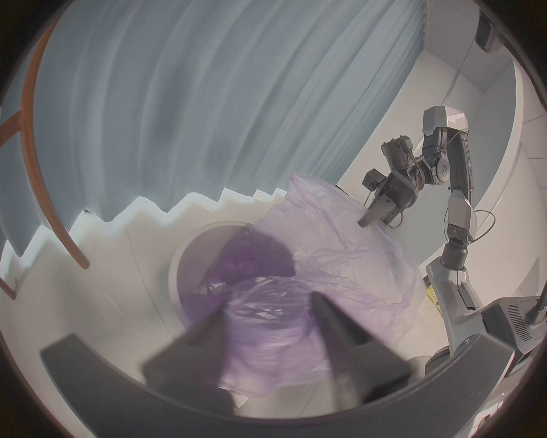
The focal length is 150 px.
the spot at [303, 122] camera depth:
67.1 centimeters
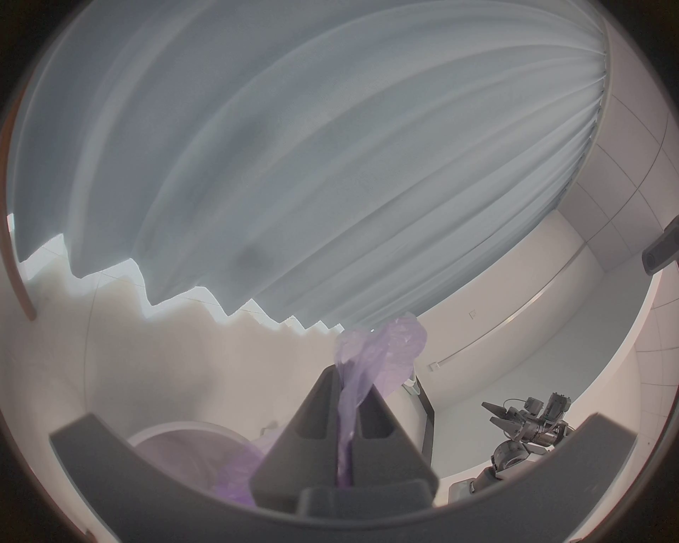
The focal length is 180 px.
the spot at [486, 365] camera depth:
150.0 centimeters
